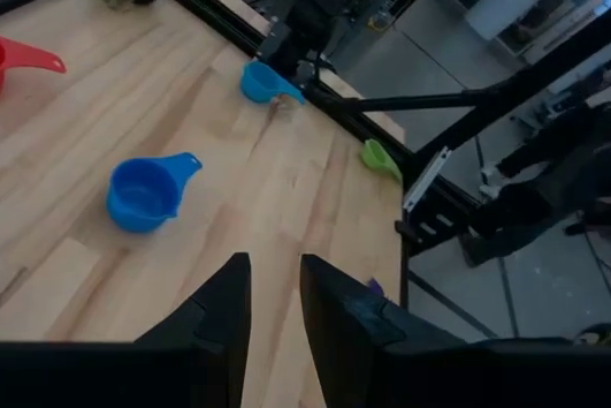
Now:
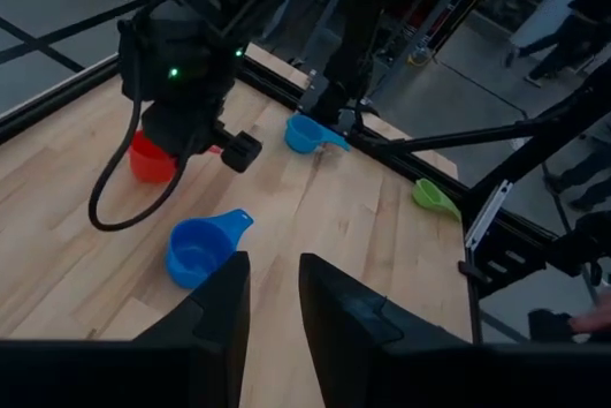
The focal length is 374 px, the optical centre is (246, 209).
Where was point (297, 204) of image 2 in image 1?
[248, 154]
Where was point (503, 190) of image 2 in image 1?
[443, 156]
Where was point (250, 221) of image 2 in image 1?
[198, 166]
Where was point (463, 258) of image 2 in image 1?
[399, 218]
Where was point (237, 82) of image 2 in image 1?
[194, 18]
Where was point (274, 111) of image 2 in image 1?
[231, 54]
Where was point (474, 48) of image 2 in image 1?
[431, 20]
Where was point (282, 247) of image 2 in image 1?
[230, 196]
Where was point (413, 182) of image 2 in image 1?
[362, 142]
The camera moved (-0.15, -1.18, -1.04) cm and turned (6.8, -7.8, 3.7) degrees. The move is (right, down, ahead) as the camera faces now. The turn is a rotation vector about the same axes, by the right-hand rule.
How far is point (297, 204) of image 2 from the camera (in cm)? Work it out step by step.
Same point in image 1: (248, 154)
Lens distortion: small
Without the rotation = (248, 154) rotated by (-6.8, 7.8, -3.7) degrees = (297, 197)
Parallax in y = 197 - 204 = -7 px, too small to triangulate
Estimated depth: about 62.1 cm
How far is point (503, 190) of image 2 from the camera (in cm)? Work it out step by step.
Same point in image 1: (443, 156)
Lens distortion: small
Without the rotation = (443, 156) rotated by (-6.8, 7.8, -3.7) degrees = (508, 183)
Parallax in y = 183 - 190 = -7 px, too small to triangulate
Estimated depth: about 73.4 cm
